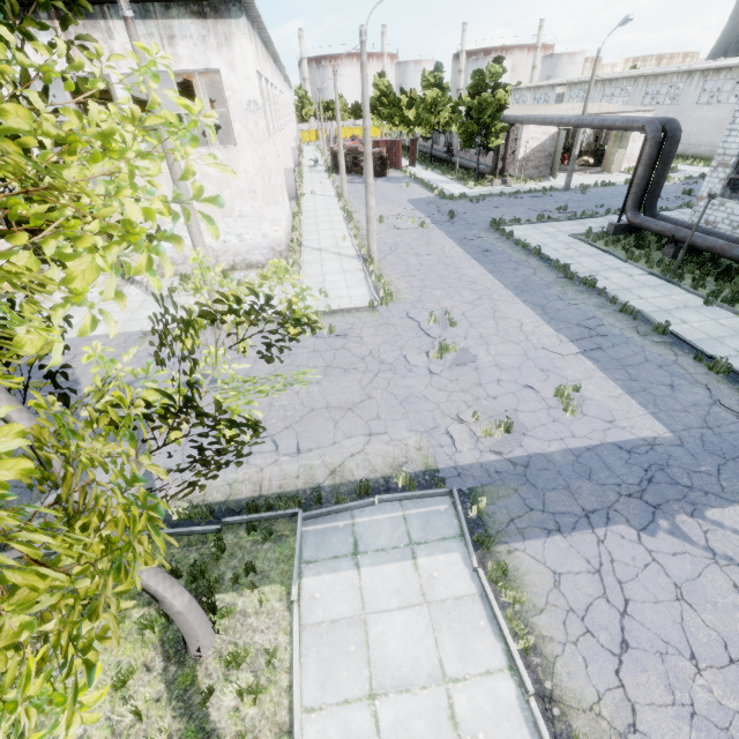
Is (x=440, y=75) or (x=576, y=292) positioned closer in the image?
(x=576, y=292)

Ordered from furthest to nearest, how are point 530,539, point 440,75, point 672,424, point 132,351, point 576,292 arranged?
point 440,75
point 576,292
point 672,424
point 530,539
point 132,351

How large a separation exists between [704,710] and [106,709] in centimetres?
791

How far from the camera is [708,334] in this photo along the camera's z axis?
1192 cm

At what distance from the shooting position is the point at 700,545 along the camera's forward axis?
21.2 ft

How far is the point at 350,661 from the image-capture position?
5.36 m

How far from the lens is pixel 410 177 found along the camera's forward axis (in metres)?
39.6

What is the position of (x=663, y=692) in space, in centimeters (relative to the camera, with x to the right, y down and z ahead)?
(391, 429, 491)

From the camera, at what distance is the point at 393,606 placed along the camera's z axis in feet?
19.4

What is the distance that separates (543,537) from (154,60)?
8028 millimetres

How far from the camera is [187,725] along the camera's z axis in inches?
192

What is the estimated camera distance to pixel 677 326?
1241cm

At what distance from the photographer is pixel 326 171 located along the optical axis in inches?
1826

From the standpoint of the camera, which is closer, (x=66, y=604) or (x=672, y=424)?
(x=66, y=604)

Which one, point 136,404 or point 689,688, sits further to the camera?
point 689,688

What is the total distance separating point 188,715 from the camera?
4.96 meters

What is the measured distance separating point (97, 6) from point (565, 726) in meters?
22.7

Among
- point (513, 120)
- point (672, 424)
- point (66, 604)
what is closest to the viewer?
point (66, 604)

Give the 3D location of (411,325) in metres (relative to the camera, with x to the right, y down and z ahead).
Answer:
(1.53, -1.61, 13.38)

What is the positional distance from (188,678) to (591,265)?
19.9 meters

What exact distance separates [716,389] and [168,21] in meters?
21.5

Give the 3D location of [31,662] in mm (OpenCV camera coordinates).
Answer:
(-1198, 1038, 1311)

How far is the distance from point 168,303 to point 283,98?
3152 centimetres
